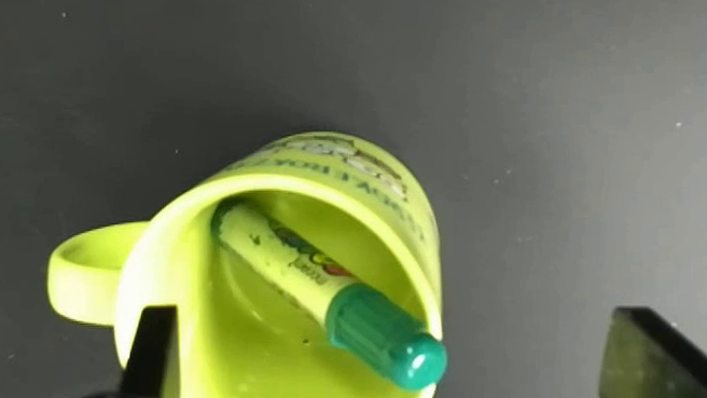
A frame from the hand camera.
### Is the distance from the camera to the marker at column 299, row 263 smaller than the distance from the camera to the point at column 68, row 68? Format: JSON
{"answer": true}

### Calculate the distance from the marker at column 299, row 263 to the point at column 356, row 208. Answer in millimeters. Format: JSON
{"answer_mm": 40}

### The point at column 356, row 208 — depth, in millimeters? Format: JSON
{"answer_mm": 193}

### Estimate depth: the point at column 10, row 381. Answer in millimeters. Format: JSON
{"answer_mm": 325}

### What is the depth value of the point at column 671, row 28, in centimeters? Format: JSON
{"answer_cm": 27.0}

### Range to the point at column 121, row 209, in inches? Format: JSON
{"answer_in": 11.9}

